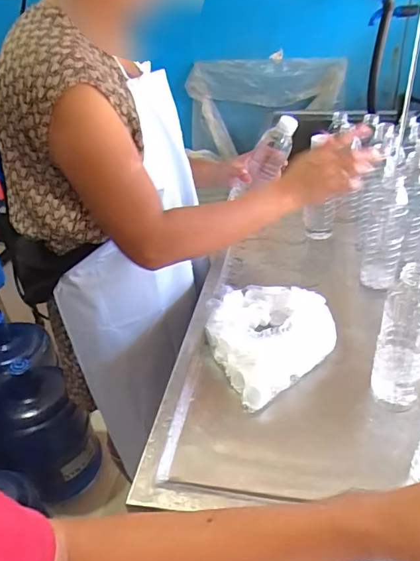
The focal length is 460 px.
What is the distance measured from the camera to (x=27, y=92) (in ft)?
2.024

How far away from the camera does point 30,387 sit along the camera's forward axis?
52.16 inches

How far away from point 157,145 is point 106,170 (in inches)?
6.32

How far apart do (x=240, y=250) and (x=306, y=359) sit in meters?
0.344

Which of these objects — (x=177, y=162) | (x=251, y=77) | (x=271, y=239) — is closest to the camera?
(x=177, y=162)

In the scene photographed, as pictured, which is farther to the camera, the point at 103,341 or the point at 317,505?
the point at 103,341

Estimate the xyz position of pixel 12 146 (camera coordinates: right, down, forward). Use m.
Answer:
(-0.289, -0.196, 0.690)

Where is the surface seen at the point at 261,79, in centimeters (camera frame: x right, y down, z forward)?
(18.7, -72.6, 165.7)

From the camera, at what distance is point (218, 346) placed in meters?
0.688

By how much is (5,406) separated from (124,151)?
91.9 cm

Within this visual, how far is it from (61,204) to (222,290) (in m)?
0.293

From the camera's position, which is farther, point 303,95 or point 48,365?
point 303,95

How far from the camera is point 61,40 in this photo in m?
0.611

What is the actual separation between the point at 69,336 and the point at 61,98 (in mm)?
445

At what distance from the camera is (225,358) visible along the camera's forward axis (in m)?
0.665

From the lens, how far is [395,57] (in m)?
1.462

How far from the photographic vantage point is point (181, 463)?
1.872 feet

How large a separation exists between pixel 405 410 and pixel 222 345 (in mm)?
261

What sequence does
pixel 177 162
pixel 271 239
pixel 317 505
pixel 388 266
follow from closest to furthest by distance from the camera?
pixel 317 505 → pixel 388 266 → pixel 177 162 → pixel 271 239

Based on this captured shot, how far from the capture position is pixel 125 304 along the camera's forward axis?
2.712 feet

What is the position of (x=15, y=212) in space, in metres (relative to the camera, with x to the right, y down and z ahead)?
(-0.313, -0.110, 0.762)

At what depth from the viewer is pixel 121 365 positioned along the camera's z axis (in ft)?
2.961

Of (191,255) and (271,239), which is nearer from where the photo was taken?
(191,255)
